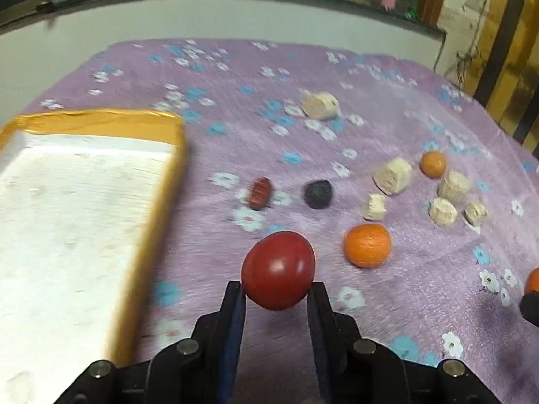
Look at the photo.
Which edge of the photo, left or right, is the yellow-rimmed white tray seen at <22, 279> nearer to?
left

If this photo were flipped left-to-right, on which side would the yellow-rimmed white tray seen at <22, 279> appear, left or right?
right

